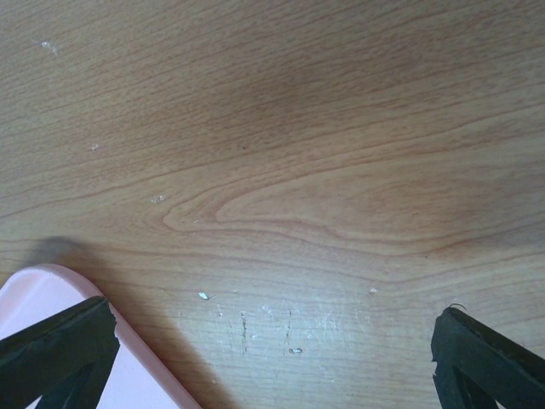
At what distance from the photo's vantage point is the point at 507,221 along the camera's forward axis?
4.31 inches

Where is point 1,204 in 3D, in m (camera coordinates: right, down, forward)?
(-0.145, 0.001, 0.177)

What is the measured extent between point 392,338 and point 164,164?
117 mm

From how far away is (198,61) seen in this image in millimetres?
127

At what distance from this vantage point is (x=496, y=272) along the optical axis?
0.375ft

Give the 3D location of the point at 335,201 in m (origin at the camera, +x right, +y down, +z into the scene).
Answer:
(0.023, -0.001, 0.125)

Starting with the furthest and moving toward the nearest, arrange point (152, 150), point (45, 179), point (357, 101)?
point (45, 179) → point (152, 150) → point (357, 101)

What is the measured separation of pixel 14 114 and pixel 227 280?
130 millimetres

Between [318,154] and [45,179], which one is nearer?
[318,154]

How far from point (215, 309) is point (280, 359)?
36 millimetres

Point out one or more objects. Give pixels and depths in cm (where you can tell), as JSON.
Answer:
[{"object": "pink tray", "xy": [145, 384]}, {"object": "wooden table", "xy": [281, 170], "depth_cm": 12.8}]

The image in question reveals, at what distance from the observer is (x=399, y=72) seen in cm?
10.8

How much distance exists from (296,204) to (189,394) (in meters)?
0.112

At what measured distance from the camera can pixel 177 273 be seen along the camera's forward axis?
0.153 meters

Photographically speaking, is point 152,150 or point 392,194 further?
point 152,150

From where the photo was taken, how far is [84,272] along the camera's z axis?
0.170 meters

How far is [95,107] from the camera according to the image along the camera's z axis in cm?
14.5

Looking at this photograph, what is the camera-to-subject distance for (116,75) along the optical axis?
0.138 meters
